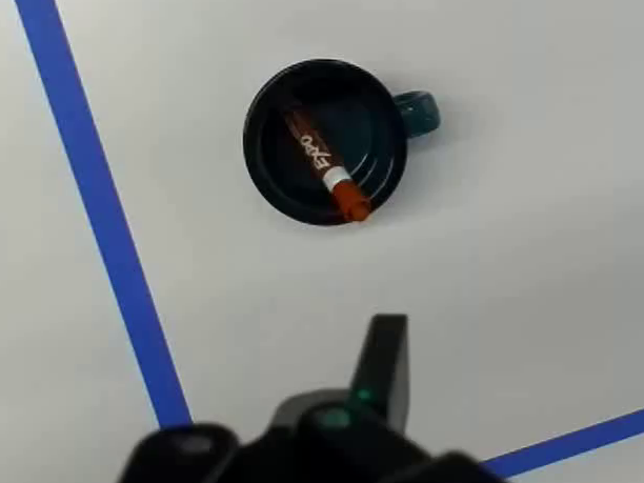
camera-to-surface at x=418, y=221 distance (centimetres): 61
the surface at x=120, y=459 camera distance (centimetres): 63
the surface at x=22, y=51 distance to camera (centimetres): 56
